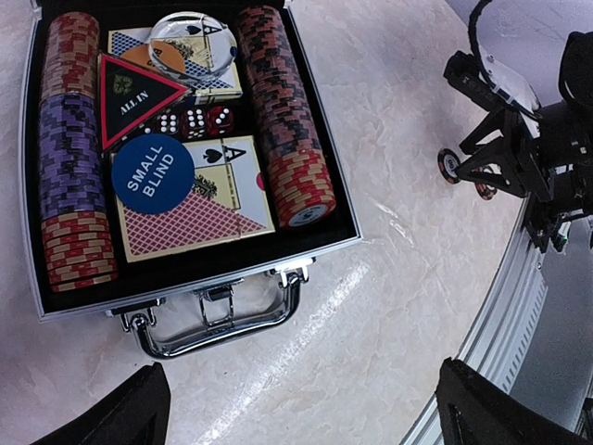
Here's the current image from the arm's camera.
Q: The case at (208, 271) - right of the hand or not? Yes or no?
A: no
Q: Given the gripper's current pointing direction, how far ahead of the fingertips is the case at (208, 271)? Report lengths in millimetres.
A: about 84 millimetres
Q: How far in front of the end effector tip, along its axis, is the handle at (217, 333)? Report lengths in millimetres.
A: about 80 millimetres
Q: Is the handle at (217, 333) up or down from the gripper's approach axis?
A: down
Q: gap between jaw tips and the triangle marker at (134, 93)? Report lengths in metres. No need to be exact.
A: about 0.17 metres
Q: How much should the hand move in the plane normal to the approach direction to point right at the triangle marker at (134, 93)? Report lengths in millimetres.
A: 95 millimetres to the left, 83 millimetres up
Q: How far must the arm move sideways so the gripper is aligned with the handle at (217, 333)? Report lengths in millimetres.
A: 51 millimetres to the left
